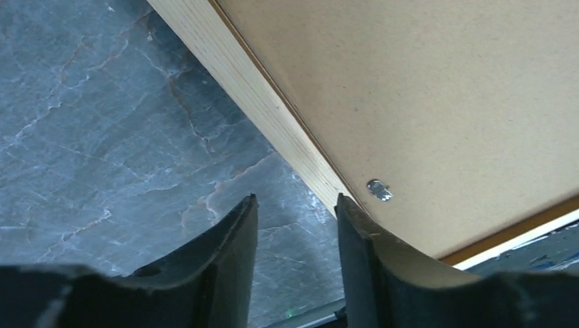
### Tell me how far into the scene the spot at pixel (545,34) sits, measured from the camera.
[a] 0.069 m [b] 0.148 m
b

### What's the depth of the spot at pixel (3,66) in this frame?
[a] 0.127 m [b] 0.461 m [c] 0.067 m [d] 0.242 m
a

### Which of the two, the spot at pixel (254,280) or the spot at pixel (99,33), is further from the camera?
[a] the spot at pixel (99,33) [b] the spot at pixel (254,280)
b

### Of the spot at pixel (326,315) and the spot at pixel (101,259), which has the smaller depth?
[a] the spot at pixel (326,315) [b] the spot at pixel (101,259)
b

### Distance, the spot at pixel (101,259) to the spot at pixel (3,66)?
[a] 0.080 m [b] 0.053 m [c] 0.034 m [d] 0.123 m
d

